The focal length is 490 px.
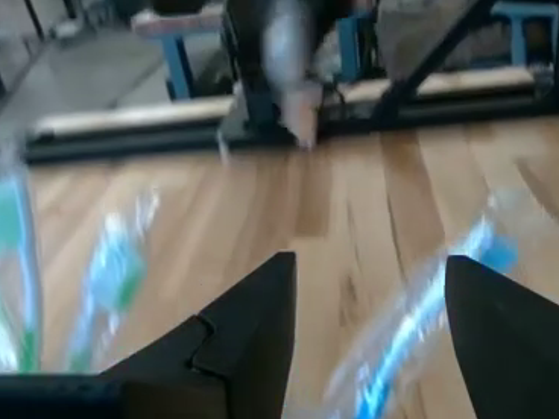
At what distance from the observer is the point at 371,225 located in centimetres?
43.8

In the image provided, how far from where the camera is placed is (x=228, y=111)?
0.678 meters

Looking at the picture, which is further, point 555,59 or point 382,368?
point 555,59

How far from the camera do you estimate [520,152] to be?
19.69 inches

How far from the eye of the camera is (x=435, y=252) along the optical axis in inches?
15.37

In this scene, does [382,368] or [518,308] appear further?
[382,368]

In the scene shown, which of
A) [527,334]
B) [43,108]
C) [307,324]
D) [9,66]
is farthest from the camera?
[9,66]

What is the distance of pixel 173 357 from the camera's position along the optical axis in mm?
65

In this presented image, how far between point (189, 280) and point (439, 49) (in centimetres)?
37.4

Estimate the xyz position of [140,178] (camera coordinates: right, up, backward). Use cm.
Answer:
(-16.3, 3.7, -60.3)

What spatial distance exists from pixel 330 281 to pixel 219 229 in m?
0.138

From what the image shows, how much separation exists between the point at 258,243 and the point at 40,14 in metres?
4.848

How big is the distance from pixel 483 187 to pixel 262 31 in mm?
287

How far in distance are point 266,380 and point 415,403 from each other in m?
0.236

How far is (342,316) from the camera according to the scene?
13.88 inches

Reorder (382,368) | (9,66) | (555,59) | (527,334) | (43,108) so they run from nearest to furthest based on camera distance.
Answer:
(527,334), (382,368), (555,59), (43,108), (9,66)

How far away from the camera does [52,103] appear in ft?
11.245

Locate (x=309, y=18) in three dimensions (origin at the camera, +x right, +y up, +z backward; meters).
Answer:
(0.016, 0.102, -0.262)

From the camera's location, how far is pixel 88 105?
10.697ft

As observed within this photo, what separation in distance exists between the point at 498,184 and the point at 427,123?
0.152m

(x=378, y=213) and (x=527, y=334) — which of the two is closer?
(x=527, y=334)

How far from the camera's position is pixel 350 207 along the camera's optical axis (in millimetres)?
471

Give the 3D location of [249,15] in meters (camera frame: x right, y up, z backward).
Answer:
(-0.016, 0.109, -0.277)
